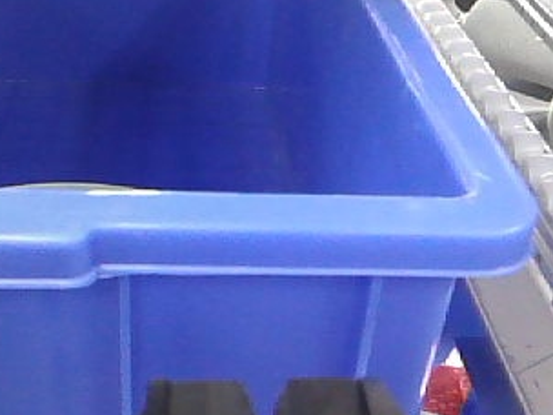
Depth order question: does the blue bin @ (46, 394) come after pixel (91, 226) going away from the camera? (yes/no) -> yes
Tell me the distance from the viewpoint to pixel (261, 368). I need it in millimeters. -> 258 millimeters
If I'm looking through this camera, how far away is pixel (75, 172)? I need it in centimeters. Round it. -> 56 centimeters
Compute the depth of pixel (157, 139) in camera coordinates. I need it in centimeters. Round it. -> 60 centimeters
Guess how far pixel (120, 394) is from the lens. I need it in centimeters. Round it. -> 26 centimeters
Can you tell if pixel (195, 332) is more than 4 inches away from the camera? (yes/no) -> yes
